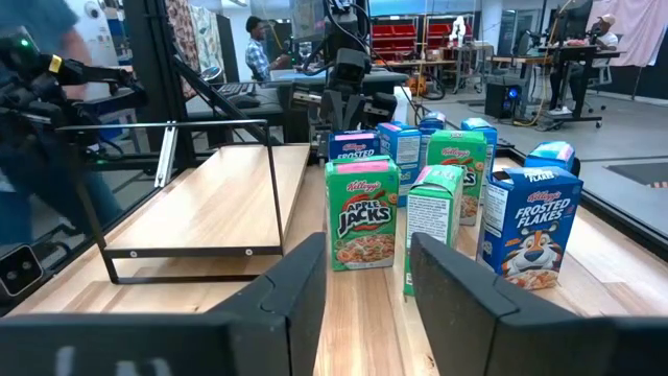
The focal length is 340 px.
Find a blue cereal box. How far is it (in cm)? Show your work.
Location: (532, 203)
Edge pixels: (484, 211), (568, 235)
Span in the image = √((568 − 484)² + (235 − 211)²) = 87 px
True span ≈ 8.4 cm
Depth = focal length × true span ÷ span in the image = 340 × 8.4 ÷ 87 = 32.8 cm
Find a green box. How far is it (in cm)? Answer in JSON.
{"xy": [457, 147], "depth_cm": 44.7}
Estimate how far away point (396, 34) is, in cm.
537.7
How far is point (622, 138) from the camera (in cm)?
388.9
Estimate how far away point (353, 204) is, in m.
0.361
